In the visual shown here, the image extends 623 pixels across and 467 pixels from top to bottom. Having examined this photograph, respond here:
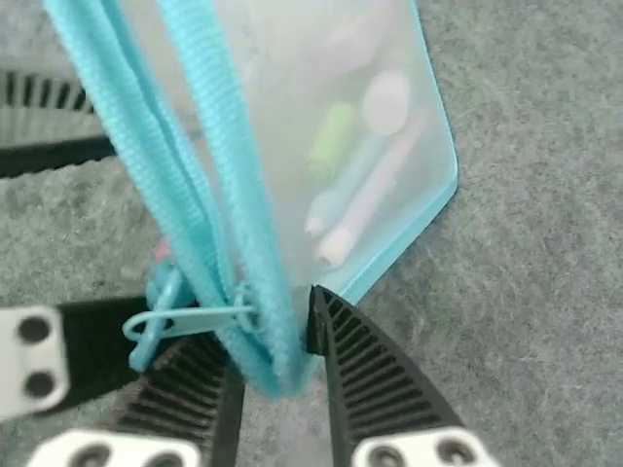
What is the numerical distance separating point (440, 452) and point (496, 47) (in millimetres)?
281

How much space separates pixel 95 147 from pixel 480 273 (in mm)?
209

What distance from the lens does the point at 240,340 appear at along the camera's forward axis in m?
0.10

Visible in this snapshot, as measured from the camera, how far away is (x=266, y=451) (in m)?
0.23

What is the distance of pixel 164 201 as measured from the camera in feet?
0.30

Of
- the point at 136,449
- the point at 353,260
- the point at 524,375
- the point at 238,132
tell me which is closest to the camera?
the point at 136,449

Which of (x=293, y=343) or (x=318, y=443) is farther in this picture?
(x=318, y=443)

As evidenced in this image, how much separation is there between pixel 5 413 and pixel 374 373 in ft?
0.24

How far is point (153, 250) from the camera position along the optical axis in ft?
0.76

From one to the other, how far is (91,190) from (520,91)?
0.859 ft

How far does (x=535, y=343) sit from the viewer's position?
25.3 centimetres

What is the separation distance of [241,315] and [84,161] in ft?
0.22

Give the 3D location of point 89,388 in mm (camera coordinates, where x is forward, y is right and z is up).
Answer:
(102, -54, -36)

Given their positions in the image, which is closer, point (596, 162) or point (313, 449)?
point (313, 449)

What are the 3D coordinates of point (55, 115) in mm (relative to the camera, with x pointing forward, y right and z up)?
(117, -70, 32)

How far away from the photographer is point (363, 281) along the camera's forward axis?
0.705ft

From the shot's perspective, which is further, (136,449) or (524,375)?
(524,375)

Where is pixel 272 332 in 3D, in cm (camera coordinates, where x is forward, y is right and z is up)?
(10.5, -1.2, -2.3)

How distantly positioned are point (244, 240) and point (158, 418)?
3.9 centimetres

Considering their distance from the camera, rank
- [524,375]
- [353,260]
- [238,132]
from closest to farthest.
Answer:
[238,132], [353,260], [524,375]

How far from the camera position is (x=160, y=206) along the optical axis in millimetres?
91

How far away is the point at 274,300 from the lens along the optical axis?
10.3 centimetres

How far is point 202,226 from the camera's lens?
0.10 metres
